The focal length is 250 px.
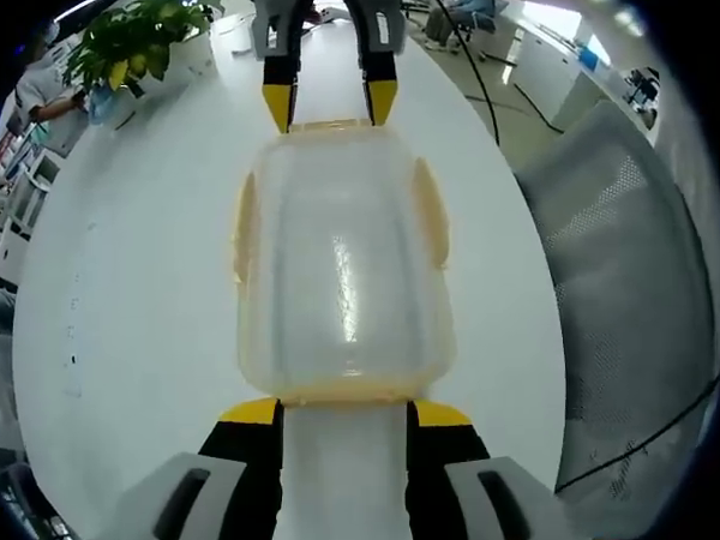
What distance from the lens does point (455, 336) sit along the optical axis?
0.614 feet

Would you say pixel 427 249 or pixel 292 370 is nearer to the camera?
pixel 292 370

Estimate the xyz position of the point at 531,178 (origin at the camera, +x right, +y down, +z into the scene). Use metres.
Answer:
(0.201, -0.110, 0.234)

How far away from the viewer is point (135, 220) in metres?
0.23

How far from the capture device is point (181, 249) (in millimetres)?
212

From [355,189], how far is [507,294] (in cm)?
17.0

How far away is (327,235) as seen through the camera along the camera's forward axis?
215mm

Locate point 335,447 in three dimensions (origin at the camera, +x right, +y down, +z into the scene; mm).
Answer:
(-17, 132, 156)

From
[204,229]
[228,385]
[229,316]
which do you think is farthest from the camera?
[204,229]

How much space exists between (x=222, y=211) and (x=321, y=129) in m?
0.15

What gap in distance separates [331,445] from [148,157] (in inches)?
18.22

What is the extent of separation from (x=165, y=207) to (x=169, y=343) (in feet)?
0.54

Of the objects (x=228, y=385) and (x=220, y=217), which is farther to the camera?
(x=220, y=217)

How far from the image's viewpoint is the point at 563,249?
0.22 metres

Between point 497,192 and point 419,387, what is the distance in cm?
21.3

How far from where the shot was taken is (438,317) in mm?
193

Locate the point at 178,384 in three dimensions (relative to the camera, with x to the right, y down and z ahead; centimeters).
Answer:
(-16.2, 10.0, 16.6)

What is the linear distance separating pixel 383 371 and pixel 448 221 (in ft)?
0.47

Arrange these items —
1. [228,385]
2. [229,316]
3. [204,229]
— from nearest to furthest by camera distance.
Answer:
[228,385] → [229,316] → [204,229]

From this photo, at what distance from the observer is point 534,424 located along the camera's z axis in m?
0.16

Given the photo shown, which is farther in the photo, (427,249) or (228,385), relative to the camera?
(427,249)

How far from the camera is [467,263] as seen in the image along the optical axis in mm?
209

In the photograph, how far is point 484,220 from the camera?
0.23 m
